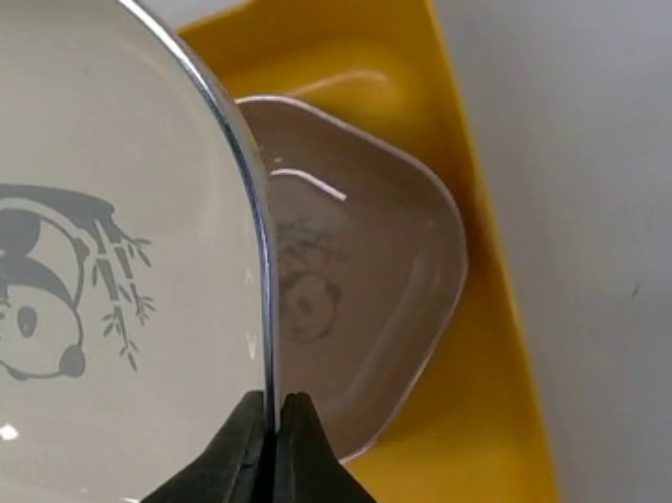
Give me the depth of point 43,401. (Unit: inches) ~7.2 in.
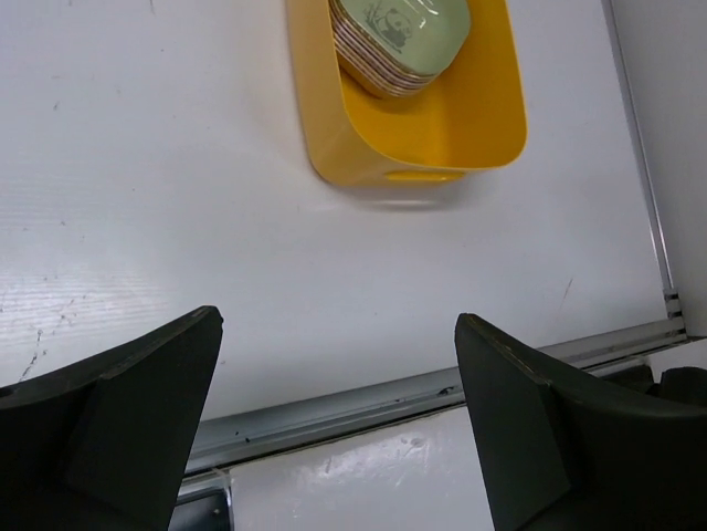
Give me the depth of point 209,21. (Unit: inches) ~16.4 in.
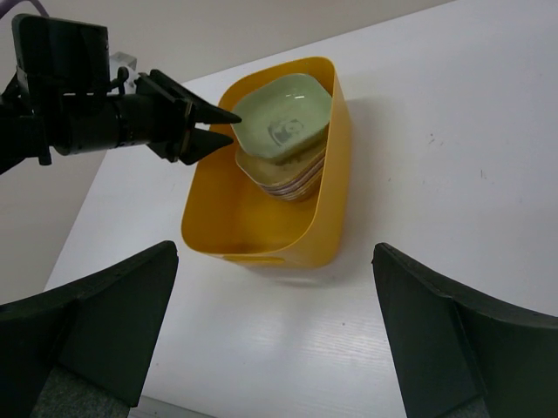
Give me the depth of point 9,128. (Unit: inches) ~10.7 in.
